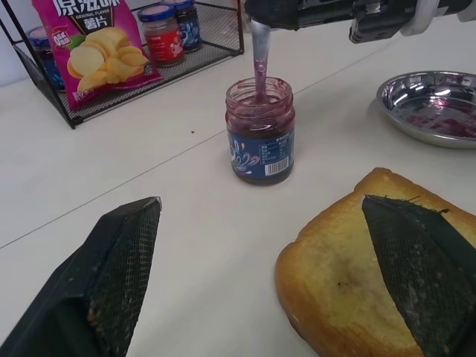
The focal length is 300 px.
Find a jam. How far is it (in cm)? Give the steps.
Pixel: (259, 135)
Edge pixels: (227, 131), (294, 131)
Apparent span = 294 - 227 = 67 px
Actual span ≈ 5.3 cm
Distance = focal length · actual span / apparent span = 300 · 5.3 / 67 = 23.7 cm
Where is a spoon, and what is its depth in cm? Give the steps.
Pixel: (259, 55)
Edge pixels: (259, 23), (265, 84)
Apparent span = √((265 - 259)² + (84 - 23)²) = 61 px
Actual span ≈ 4.5 cm
Distance = focal length · actual span / apparent span = 300 · 4.5 / 61 = 22.1 cm
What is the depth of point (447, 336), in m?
0.062
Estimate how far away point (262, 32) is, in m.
0.217
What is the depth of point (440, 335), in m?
0.064
